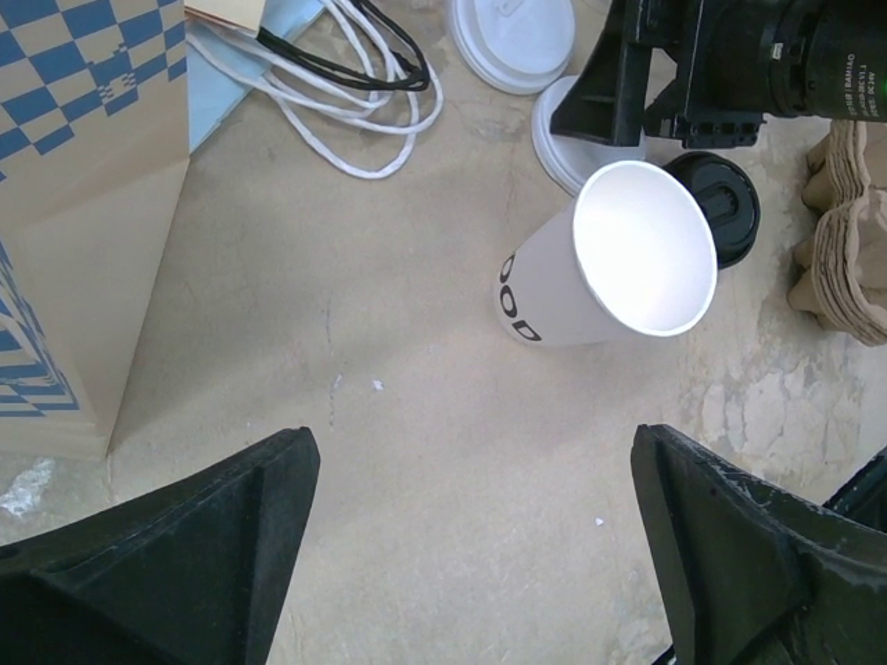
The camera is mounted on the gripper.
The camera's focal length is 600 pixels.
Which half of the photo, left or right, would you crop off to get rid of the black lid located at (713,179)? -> Right
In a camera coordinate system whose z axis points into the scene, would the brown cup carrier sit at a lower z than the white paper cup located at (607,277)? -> No
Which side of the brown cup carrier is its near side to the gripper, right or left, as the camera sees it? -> Left
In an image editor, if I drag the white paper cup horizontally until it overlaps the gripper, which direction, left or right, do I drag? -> Left
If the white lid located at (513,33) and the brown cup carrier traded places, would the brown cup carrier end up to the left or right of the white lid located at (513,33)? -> Left
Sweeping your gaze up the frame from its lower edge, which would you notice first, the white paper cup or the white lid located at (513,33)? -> The white paper cup
